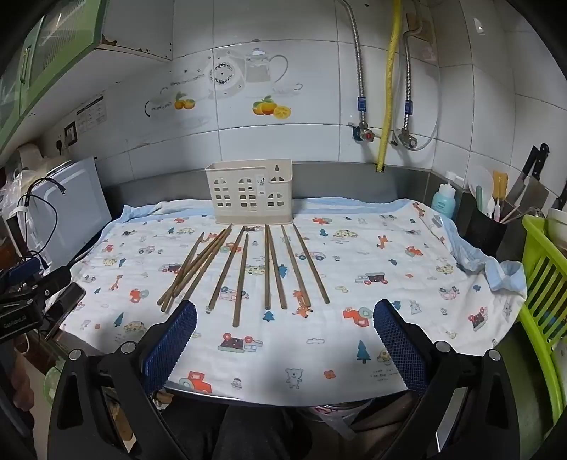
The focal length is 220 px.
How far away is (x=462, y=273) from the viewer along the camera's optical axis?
0.334 metres

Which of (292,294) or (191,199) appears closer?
(292,294)

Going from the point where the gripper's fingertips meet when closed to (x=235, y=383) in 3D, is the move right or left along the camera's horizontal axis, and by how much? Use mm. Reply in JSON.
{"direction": "left", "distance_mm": 56}

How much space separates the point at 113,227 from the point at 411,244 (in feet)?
2.783

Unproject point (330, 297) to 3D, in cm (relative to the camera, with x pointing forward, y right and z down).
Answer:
(32.4, 7.4, 8.7)

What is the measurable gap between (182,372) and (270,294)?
0.589 feet

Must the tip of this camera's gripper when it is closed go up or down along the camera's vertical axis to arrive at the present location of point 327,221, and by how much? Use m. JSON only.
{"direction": "up", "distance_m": 0.084}

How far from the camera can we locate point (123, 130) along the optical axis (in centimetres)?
49.4

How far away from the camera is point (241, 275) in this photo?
0.372m

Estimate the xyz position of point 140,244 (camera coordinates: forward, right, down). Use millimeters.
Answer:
(465, -358, 10)

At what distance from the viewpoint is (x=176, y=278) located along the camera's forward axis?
0.359 metres

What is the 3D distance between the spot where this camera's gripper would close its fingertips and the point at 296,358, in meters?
0.158

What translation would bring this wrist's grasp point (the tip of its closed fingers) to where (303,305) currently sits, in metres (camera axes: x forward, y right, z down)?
(0.185, 0.030, 0.060)

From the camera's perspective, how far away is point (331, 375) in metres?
0.217

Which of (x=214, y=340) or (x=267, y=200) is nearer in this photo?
(x=214, y=340)

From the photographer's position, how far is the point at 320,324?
0.285 meters

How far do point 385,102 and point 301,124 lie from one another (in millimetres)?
250

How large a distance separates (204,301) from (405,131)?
628mm

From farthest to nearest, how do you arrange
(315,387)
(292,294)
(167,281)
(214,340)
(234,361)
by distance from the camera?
(167,281) → (292,294) → (214,340) → (234,361) → (315,387)

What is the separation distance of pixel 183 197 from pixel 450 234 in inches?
29.29

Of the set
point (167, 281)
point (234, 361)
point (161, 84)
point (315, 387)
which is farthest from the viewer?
point (161, 84)

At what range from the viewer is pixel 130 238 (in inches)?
19.51

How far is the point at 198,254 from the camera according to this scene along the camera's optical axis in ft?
1.405

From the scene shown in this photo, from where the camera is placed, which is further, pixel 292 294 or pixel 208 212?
pixel 208 212

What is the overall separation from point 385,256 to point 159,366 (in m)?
0.420

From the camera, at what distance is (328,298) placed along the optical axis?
1.060 ft

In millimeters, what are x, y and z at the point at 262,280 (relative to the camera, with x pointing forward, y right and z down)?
(362, -35, 67)
